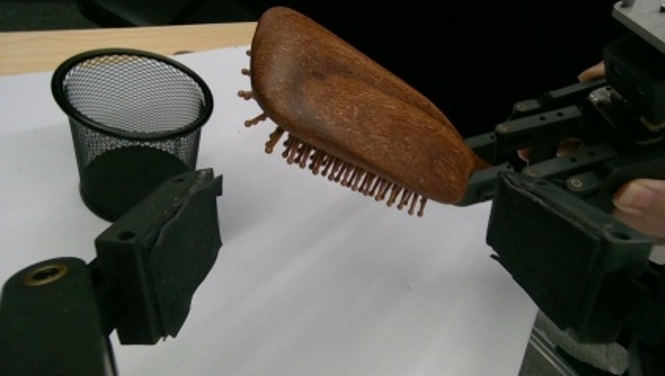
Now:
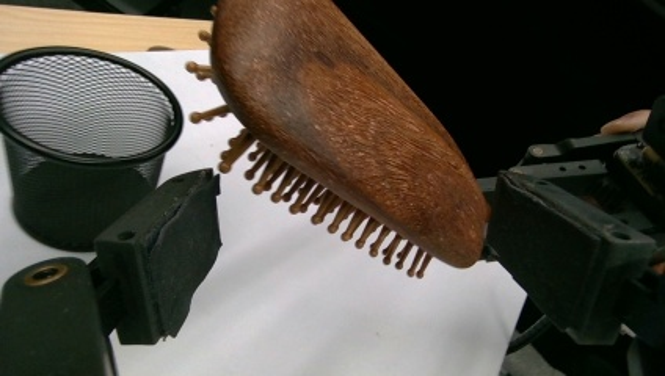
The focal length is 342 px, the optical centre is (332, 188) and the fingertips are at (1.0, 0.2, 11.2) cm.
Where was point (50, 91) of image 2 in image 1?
[106, 83]
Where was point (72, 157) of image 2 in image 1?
[124, 133]
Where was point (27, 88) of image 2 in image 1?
[90, 81]
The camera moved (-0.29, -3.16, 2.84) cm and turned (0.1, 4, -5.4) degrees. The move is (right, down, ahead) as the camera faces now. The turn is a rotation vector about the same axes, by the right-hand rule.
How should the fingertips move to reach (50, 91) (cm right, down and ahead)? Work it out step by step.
Match in image 1: (106, 83)
Lens distortion: small
With the camera's turn undone = (106, 83) rotated by (-0.1, -4, 5.4) degrees = (82, 55)
Shift in y = 55 - 91 = -36 px
Pixels from centre = 55 - 188 = -133 px
Depth = (focal length * move down - pixels from centre * move ahead) / shift = (342 * (-3.16) - (-133) * 2.84) / (-36) = (-1080.72 - (-377.72)) / (-36) = -703 / (-36) = 19.5 cm
Right of the camera: about -16.3 cm
Down from the camera: about -5.6 cm
Offset = (right, down, depth) - fingertips = (-16.3, -5.6, 19.5) - (1.0, 0.2, 11.2) = (-17.3, -5.8, 8.3) cm
Between the fingers? no
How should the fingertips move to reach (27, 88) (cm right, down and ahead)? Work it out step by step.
Match in image 1: (90, 81)
Lens distortion: small
With the camera's turn undone = (90, 81) rotated by (-0.1, -4, 5.4) degrees = (64, 51)
Shift in x = 64 - 27 = 37 px
Pixels from centre = 64 - 332 = -268 px
Depth = (focal length * move right - pixels from centre * move ahead) / shift = (342 * (-0.29) - (-268) * 2.84) / 37 = (-99.18 - (-761.12)) / 37 = 661.94 / 37 = 17.9 cm
Right of the camera: about -16.1 cm
Down from the camera: about -5.3 cm
Offset = (right, down, depth) - fingertips = (-16.1, -5.3, 17.9) - (1.0, 0.2, 11.2) = (-17.1, -5.5, 6.7) cm
Between the fingers? no
